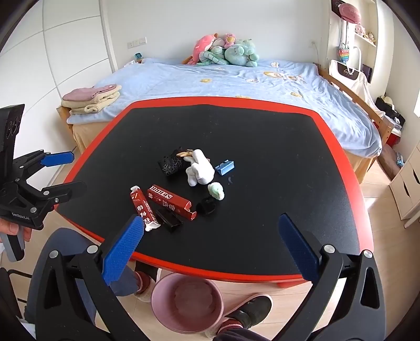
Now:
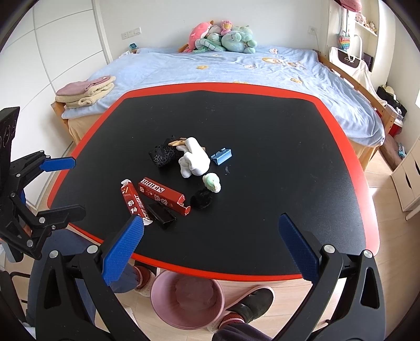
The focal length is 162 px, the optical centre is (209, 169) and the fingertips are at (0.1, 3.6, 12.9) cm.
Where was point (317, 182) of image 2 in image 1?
[313, 192]
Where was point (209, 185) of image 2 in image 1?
[213, 193]
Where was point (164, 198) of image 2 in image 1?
[172, 204]
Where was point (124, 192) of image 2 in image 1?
[134, 198]
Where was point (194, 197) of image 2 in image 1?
[199, 204]
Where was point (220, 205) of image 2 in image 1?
[224, 212]
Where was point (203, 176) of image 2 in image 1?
[208, 185]
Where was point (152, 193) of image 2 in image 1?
[161, 199]
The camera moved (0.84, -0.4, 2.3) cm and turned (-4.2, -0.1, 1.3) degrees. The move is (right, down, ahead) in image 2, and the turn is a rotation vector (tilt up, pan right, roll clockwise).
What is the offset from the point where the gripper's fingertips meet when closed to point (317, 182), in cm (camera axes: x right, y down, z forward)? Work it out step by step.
Match in image 1: (313, 192)
Lens distortion: too large to triangulate
Depth ≈ 23.0 cm
Right of the camera ≈ 18.2 cm
Down from the camera ≈ 2.2 cm
Offset = (right, down, depth) - fingertips = (18.2, 2.2, 23.0) - (0.1, 3.6, 12.9) = (18.1, -1.4, 10.1) cm
Between the fingers? no
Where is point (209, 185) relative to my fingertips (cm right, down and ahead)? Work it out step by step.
Match in image 1: (213, 193)
Lens distortion: small
With the camera's turn undone = (213, 193) rotated by (4.2, 0.1, -1.3) degrees = (214, 181)
Parallax in x = 214 - 209 = 5 px, too small to triangulate
Depth ≈ 22.2 cm
Right of the camera = (x - centre x) · depth / focal length = (209 - 209) · 22.2 / 162 = 0.0 cm
Down from the camera = (y - centre y) · depth / focal length = (185 - 169) · 22.2 / 162 = 2.2 cm
Offset = (right, down, depth) - fingertips = (0.0, 2.2, 22.2) - (0.1, 3.6, 12.9) = (-0.1, -1.4, 9.3) cm
Between the fingers? no
